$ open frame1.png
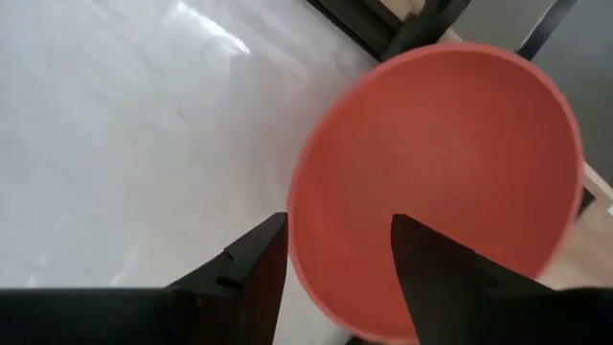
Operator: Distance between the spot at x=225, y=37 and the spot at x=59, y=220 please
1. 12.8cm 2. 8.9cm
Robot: 1
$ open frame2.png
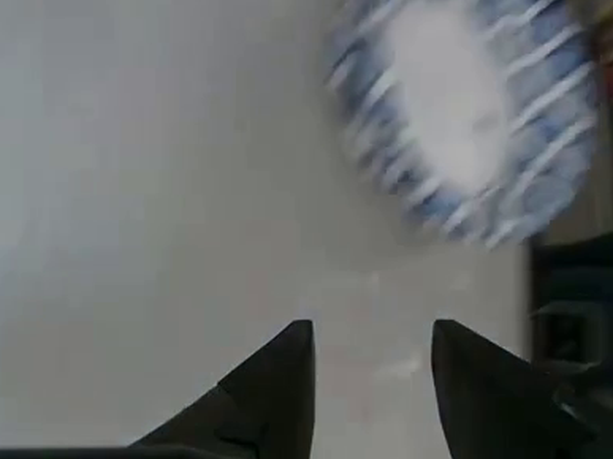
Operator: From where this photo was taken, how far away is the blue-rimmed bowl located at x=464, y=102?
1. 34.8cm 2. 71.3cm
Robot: 1
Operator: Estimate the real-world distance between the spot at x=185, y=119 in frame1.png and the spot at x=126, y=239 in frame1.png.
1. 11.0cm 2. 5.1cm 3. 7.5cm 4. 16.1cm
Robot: 3
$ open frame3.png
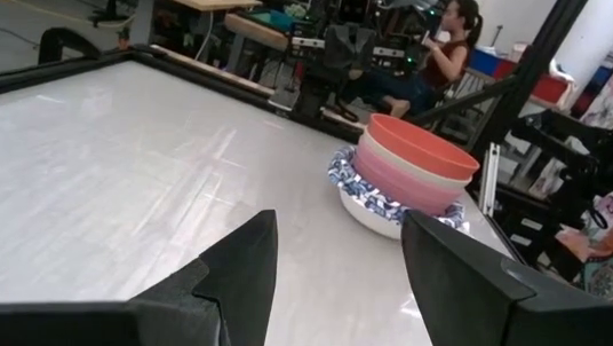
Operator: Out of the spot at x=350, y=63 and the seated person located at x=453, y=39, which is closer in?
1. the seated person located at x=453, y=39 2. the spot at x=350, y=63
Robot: 2
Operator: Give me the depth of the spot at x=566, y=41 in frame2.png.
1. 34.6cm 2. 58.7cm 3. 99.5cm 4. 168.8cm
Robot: 1
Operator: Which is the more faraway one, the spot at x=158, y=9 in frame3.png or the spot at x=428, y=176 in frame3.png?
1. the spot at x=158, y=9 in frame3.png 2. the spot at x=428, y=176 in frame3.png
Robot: 1
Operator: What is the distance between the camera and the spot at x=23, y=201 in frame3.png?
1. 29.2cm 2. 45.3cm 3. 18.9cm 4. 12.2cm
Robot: 1
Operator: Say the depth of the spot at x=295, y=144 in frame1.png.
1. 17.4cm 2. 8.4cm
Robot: 1
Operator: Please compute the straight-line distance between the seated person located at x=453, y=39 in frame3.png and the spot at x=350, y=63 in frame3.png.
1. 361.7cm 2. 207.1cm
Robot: 2
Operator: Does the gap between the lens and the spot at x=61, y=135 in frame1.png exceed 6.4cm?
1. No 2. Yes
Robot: 2
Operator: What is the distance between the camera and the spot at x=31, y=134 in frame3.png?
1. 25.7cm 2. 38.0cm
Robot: 2
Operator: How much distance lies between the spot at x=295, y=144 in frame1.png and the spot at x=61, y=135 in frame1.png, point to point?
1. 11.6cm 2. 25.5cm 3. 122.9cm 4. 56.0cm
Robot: 1
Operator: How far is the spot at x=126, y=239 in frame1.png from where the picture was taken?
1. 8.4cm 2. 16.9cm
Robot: 2
